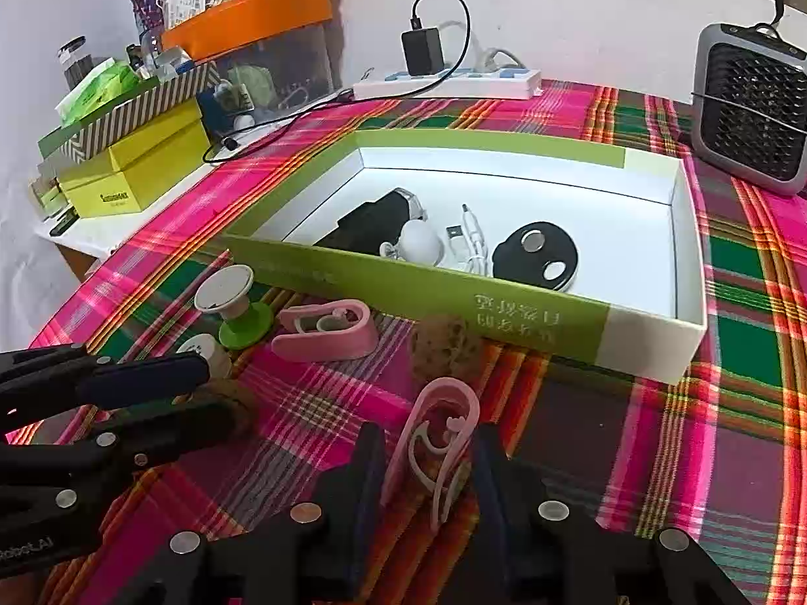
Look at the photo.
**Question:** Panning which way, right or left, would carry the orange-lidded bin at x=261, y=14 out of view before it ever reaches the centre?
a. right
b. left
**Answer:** a. right

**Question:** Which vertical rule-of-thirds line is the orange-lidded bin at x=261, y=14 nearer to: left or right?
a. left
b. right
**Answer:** a. left

